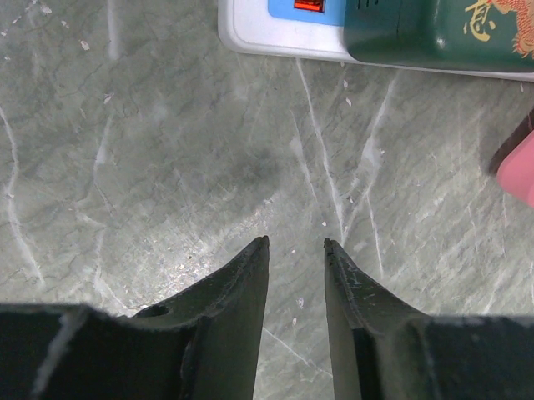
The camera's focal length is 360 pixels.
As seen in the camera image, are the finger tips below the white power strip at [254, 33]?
yes
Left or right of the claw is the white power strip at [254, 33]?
left
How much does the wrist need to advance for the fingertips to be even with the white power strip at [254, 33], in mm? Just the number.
55
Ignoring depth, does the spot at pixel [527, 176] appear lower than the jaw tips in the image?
no
